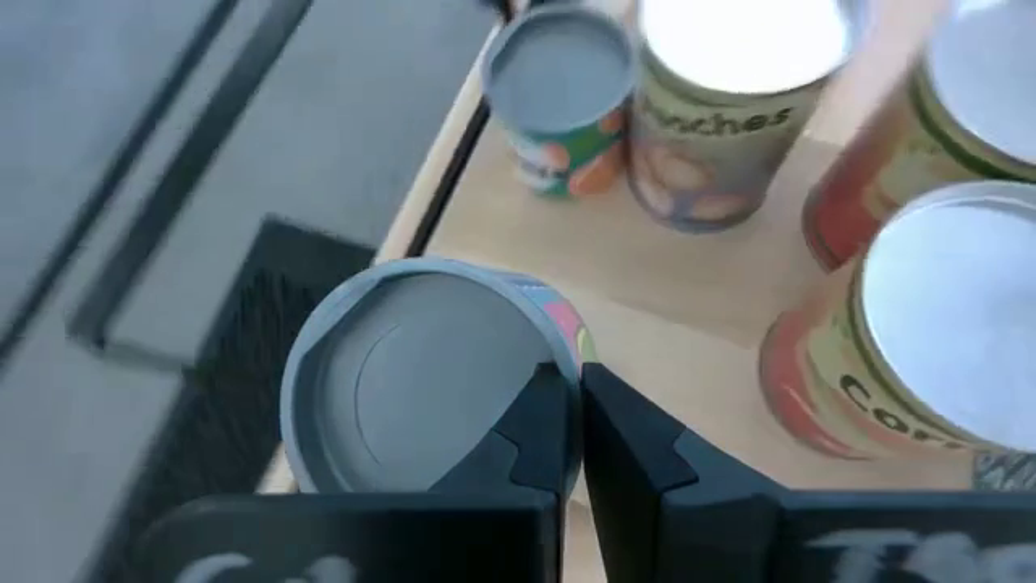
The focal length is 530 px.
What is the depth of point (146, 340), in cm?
126.0
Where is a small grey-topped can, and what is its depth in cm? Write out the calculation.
Location: (559, 75)
Edges: (488, 101), (627, 101)
Apparent span = 627 - 488 = 139 px
Actual span ≈ 5.4 cm
Distance from the camera = focal length × actual span / apparent span = 530 × 5.4 / 139 = 20.6 cm
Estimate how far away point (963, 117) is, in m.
0.136
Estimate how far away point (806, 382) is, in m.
0.170
